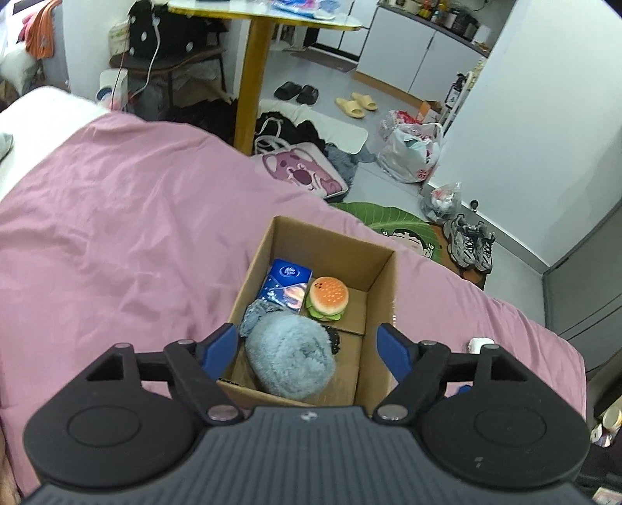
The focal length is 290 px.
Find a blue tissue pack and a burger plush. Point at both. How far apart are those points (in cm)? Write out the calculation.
Blue tissue pack: pixel (287, 284), depth ~ 33.6 cm
Burger plush: pixel (327, 298), depth ~ 32.5 cm
Difference across the image ~ 4.9 cm
Depth difference = 33.6 - 32.5 = 1.1 cm
Total distance = sqrt(difference across the image**2 + depth difference**2) = sqrt(4.9**2 + 1.1**2) = 5.0 cm
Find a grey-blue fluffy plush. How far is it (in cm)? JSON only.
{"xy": [290, 359], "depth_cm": 23.5}
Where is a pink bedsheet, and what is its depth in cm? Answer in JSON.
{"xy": [117, 241], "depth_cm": 33.8}
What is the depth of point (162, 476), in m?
0.037
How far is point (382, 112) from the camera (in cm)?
167.3
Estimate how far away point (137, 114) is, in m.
0.946
